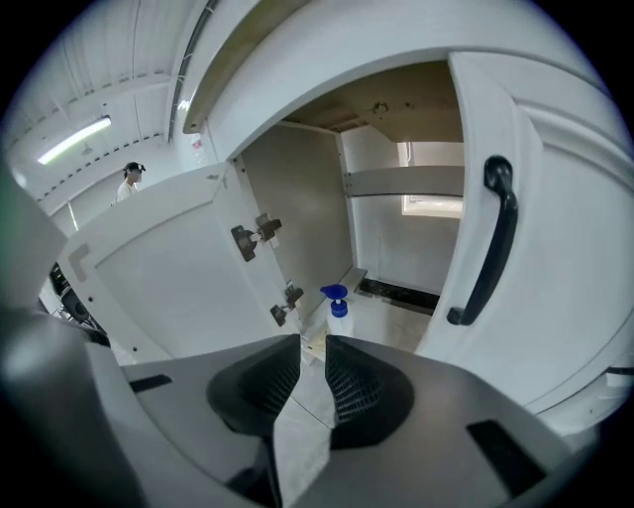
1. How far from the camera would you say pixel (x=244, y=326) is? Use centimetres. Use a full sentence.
Seen from the camera, pixel (x=244, y=326) lies at a depth of 26.6 cm.
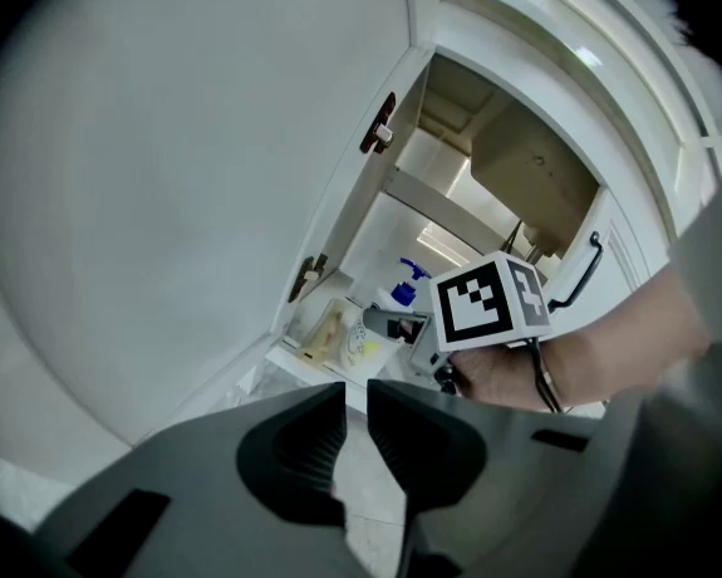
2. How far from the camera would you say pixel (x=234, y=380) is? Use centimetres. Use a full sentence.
Seen from the camera, pixel (x=234, y=380) lies at a depth of 18.4 cm.
